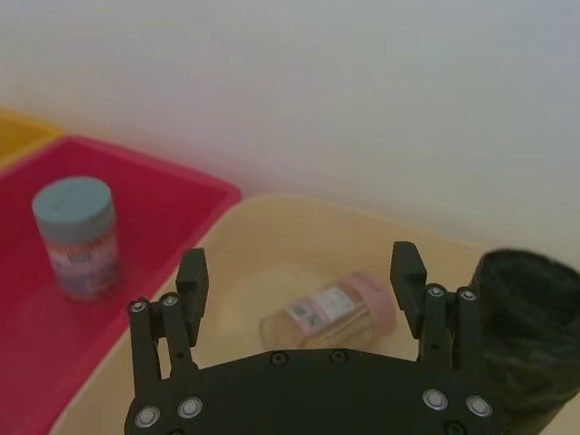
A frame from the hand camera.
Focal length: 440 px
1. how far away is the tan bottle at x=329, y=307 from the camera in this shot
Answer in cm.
24.4 centimeters
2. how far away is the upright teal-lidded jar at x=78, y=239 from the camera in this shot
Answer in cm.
28.2 centimeters
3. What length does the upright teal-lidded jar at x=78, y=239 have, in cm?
8.6 centimeters
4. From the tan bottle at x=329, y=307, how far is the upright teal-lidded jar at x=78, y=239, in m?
0.167 meters
